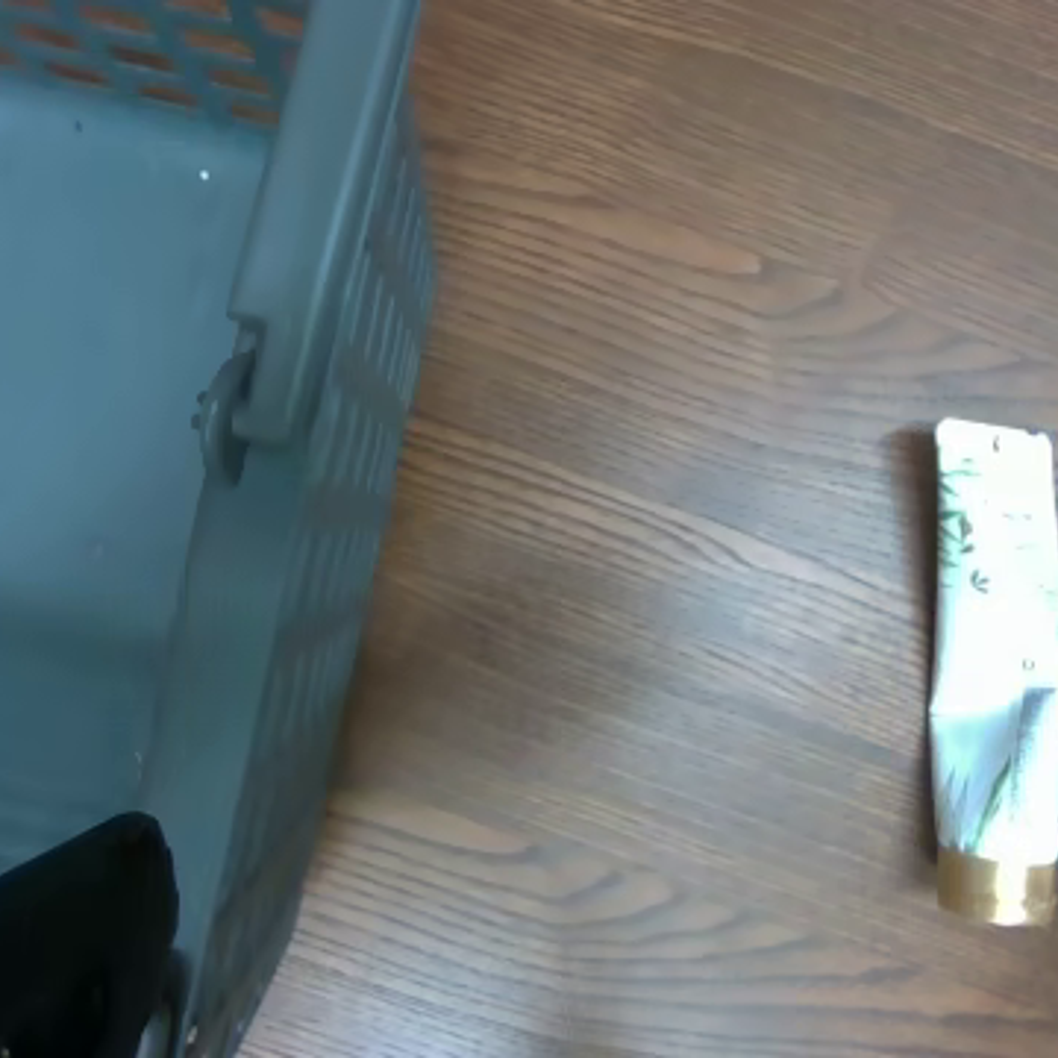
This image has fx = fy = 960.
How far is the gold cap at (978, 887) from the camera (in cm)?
38.2
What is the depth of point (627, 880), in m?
0.43
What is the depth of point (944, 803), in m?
0.41
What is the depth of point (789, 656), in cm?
43.4
